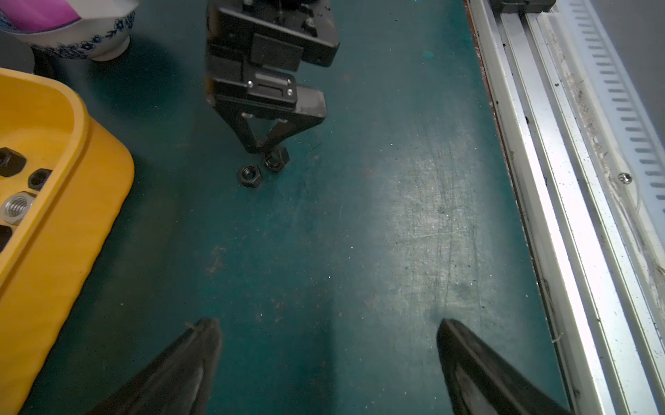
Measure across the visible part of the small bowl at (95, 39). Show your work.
Real span ≈ 3.2 cm
Opposite edges: (71, 23), (76, 58)
Span in the image = √((76 - 71)² + (58 - 23)²) = 35 px
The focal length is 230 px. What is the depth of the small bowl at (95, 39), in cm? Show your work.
Depth = focal length × real span / span in the image = 230 × 3.2 / 35 = 21.0 cm
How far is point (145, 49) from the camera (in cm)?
25.3
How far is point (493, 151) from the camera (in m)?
0.218
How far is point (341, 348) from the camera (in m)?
0.168
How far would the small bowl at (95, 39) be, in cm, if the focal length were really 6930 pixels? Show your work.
Depth = focal length × real span / span in the image = 6930 × 3.2 / 35 = 633.6 cm
